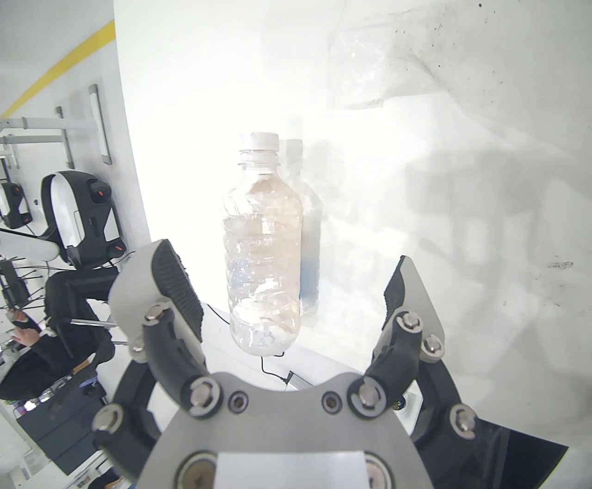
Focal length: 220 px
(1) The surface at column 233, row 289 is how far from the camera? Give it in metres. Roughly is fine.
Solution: 0.18 metres
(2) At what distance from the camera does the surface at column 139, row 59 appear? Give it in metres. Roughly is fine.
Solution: 0.23 metres
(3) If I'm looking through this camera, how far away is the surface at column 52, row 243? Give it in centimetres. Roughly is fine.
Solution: 135 centimetres
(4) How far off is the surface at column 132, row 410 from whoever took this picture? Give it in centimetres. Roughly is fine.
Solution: 6 centimetres
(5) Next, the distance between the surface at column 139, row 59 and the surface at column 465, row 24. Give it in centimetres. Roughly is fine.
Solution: 31 centimetres
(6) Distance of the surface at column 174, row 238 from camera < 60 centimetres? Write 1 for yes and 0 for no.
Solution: 1
